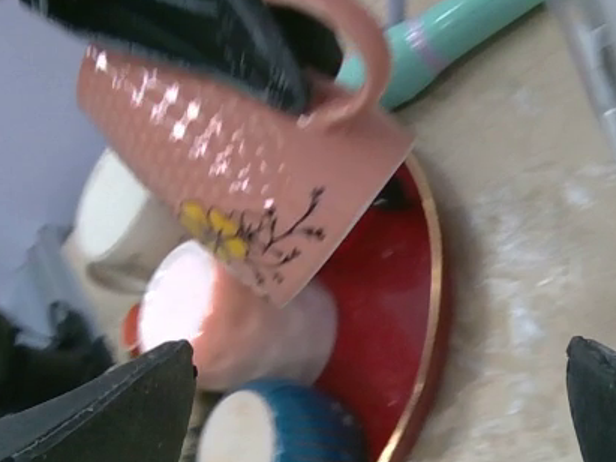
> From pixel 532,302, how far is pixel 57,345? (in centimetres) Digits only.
49.9
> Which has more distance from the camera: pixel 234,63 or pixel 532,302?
pixel 532,302
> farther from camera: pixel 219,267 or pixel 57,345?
pixel 57,345
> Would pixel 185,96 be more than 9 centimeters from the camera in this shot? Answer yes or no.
yes
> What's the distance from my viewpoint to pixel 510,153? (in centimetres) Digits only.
35.7
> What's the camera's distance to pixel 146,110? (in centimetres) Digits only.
21.4
